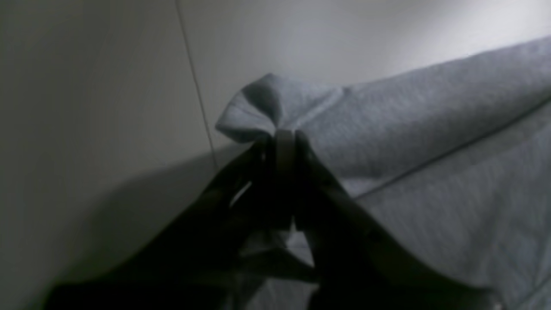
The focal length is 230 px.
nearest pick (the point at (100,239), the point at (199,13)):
point at (100,239)
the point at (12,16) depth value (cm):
15.5
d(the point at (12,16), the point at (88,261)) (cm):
17.5
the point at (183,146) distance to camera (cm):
15.7
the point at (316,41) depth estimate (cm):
18.2
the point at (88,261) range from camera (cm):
13.9
